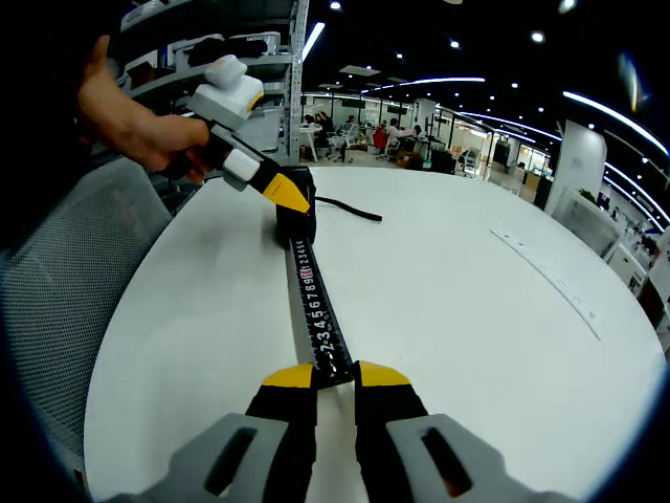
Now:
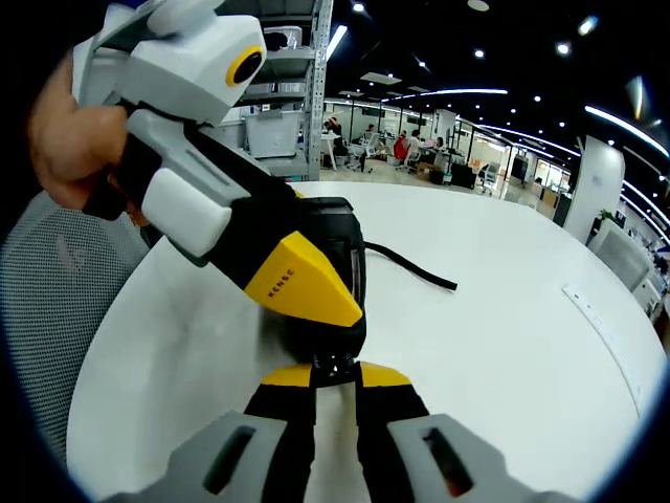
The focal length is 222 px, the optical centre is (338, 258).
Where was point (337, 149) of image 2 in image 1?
[318, 141]
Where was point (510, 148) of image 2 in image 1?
[491, 134]
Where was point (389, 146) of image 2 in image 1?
[369, 136]
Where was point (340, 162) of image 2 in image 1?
[321, 154]
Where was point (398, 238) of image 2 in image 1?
[350, 197]
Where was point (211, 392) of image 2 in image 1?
[233, 265]
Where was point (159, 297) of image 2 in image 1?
[192, 235]
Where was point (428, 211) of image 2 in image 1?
[380, 182]
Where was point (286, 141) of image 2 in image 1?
[268, 137]
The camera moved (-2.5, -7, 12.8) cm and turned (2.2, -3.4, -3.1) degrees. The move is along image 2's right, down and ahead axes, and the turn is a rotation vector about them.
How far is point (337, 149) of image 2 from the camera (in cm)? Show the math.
Same point in image 1: (318, 141)
Lens distortion: too large to triangulate
Depth by eye ≈ 405.8 cm
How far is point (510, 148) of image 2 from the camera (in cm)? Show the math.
Same point in image 1: (491, 134)
Lens distortion: too large to triangulate
Depth by eye ≈ 445.2 cm
